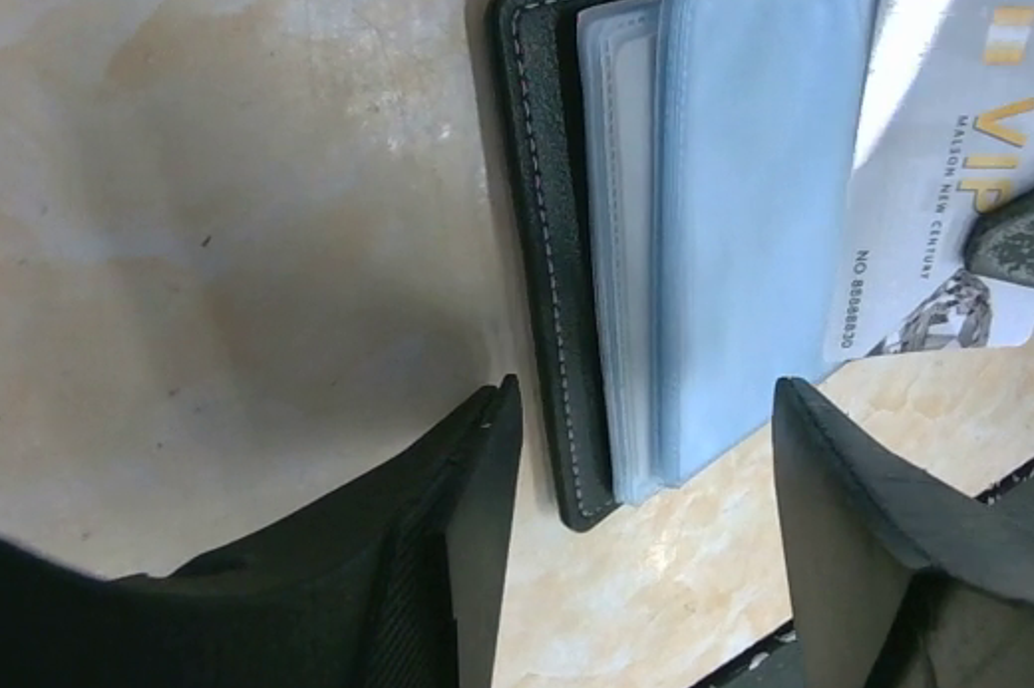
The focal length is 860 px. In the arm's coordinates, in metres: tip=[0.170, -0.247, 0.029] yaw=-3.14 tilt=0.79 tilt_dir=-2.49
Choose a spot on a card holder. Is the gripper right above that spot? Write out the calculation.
Card holder: at (531, 10)
Spot straight below the gripper: (611, 379)
Gap right in the image ~ -0.012 m
Gap up in the image ~ 0.064 m
Image right, in the arm's axes = (cos(yaw), sin(yaw)) = (cos(-3.14), sin(-3.14)) = (-1.000, -0.002)
Image up, in the arm's axes = (-sin(yaw), cos(yaw)) = (0.002, -1.000)
Move = gap right * image right + gap up * image up = -0.012 * (-1.000, -0.002) + 0.064 * (0.002, -1.000) = (0.012, -0.064) m
New position = tip + move = (0.170, -0.247) + (0.012, -0.064) = (0.182, -0.311) m
Length of the move = sqrt(0.012**2 + (-0.064)**2) = 0.065 m
Lined up (within 0.02 m)? 0.065 >= 0.02, so no
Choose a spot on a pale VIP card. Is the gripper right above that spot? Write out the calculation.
Pale VIP card: at (999, 58)
Spot straight below the gripper: (611, 379)
Gap right in the image ~ 0.084 m
Gap up in the image ~ 0.051 m
Image right, in the arm's axes = (cos(yaw), sin(yaw)) = (cos(-3.14), sin(-3.14)) = (-1.000, -0.002)
Image up, in the arm's axes = (-sin(yaw), cos(yaw)) = (0.002, -1.000)
Move = gap right * image right + gap up * image up = 0.084 * (-1.000, -0.002) + 0.051 * (0.002, -1.000) = (-0.084, -0.051) m
New position = tip + move = (0.170, -0.247) + (-0.084, -0.051) = (0.086, -0.298) m
Length of the move = sqrt((-0.084)**2 + (-0.051)**2) = 0.098 m
Lined up (within 0.02 m)? 0.098 >= 0.02, so no
